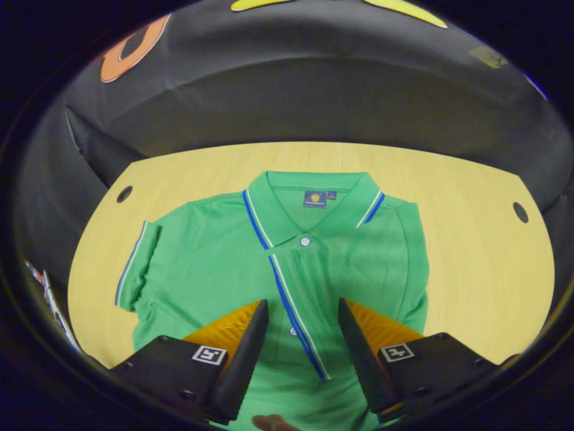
Is it the surface at 201,285 or the surface at 202,191 that's farther from the camera? -> the surface at 202,191
Is it the surface at 155,222 or the surface at 405,340 that's farther from the camera? -> the surface at 155,222
Is it the surface at 357,357 or the surface at 173,138 that's farther from the camera? -> the surface at 173,138
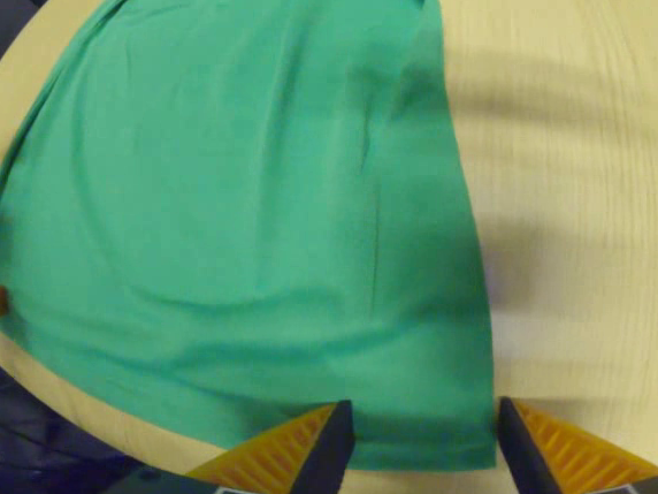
Is it the surface at 414,405 or the surface at 251,157 that's farther from the camera? -> the surface at 251,157
Is it the surface at 373,302 or the surface at 231,119 that's farther from the camera? -> the surface at 231,119
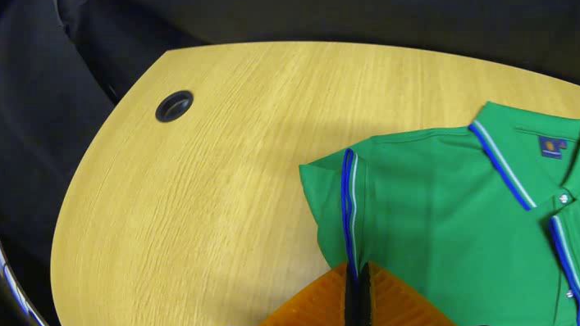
Is it the surface at 236,190 or the surface at 334,246 that's farther from the camera? -> the surface at 236,190
Is it the surface at 481,87 or the surface at 191,90 that's farther from the camera? -> the surface at 191,90
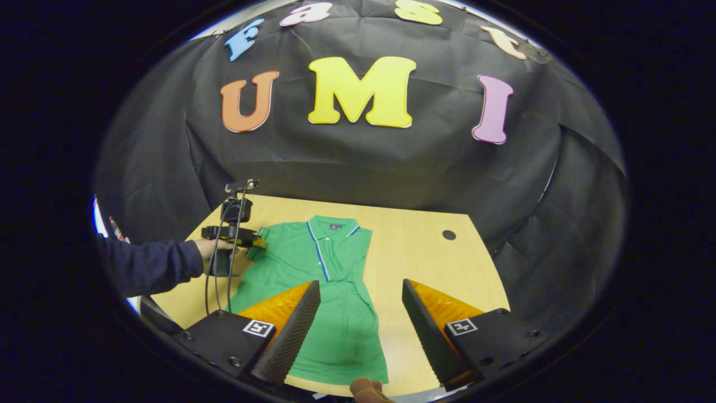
Is it the surface at 454,302 or the surface at 306,201 that's farther from the camera? -> the surface at 306,201
Is it the surface at 274,226 or the surface at 438,211 that's farther from the camera? -> the surface at 438,211
